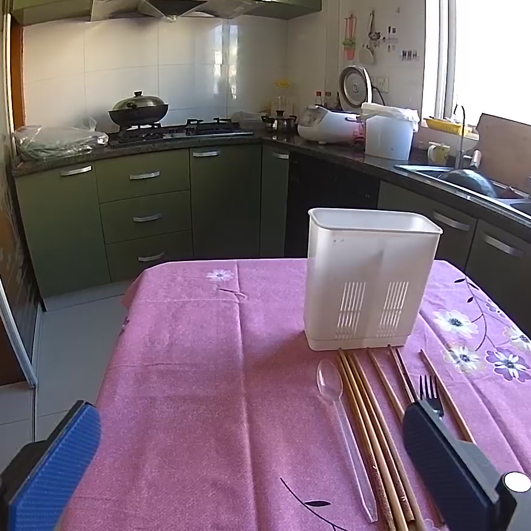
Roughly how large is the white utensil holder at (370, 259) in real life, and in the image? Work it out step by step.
Real size ≈ 16.2 cm
Edges: (369, 347), (375, 210)
Size in the image = √((375 - 369)² + (347 - 210)²) = 137 px
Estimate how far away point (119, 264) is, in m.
1.825
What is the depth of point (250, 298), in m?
0.528
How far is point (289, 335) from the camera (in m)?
0.453
